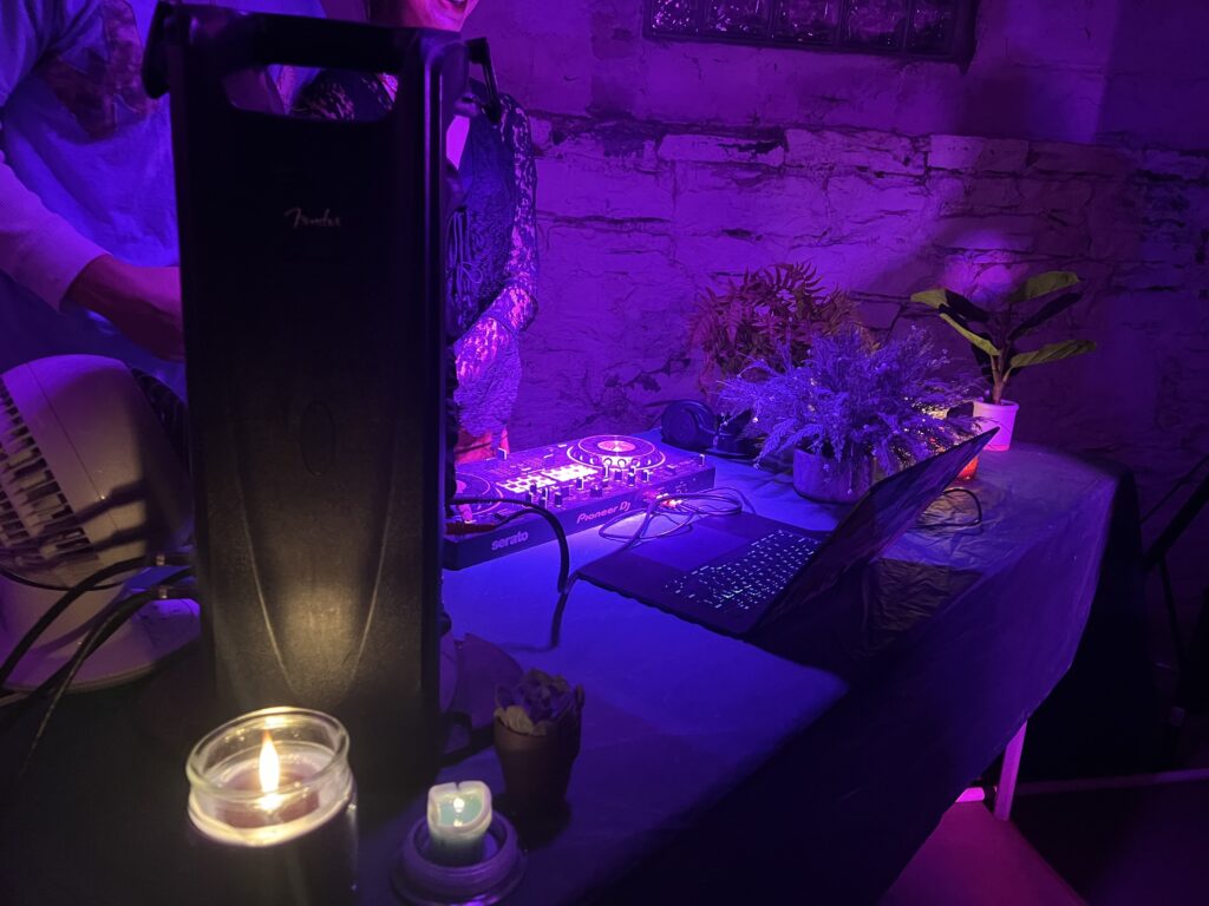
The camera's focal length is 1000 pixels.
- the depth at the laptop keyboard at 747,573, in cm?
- Depth: 104 centimetres.
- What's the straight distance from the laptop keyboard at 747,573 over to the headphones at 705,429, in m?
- The distance is about 0.47 metres.
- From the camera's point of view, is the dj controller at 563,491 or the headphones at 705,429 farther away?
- Farther: the headphones
